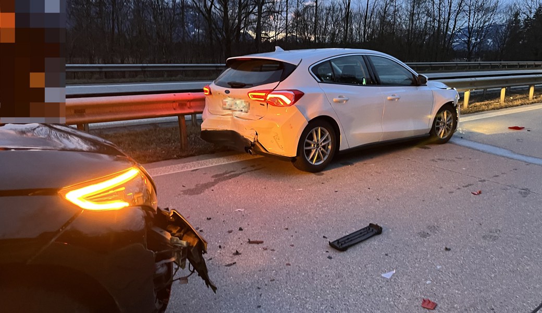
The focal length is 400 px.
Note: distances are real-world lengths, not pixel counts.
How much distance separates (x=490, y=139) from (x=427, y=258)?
208 inches

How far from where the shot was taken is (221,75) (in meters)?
5.91

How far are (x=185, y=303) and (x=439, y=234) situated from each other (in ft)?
7.96

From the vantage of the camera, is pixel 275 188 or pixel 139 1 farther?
pixel 139 1

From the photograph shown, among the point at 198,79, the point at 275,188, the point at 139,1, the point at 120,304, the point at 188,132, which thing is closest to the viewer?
the point at 120,304

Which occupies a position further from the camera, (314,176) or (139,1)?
(139,1)

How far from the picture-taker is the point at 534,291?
9.60ft

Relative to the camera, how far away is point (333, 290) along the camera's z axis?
294cm

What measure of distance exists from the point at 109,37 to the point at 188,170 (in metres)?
22.1

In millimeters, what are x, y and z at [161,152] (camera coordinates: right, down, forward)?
(-1730, -70, 6367)

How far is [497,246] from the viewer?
359 cm

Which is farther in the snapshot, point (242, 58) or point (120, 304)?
point (242, 58)

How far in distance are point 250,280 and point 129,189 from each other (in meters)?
1.40

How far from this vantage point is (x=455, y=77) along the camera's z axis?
20031 millimetres

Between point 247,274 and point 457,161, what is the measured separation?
447 centimetres

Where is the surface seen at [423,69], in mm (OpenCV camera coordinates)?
(11937, -6795, 31469)

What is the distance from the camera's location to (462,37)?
49500 millimetres

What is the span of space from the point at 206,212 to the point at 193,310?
1580 millimetres

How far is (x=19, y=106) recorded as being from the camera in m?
2.74

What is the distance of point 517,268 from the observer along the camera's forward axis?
323cm

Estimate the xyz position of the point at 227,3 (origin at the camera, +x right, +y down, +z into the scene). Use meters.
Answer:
(-2.95, -10.33, 27.23)

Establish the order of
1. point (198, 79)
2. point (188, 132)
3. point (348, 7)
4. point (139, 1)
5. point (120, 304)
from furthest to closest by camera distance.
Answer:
point (348, 7) → point (139, 1) → point (198, 79) → point (188, 132) → point (120, 304)

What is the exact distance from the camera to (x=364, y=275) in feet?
10.3
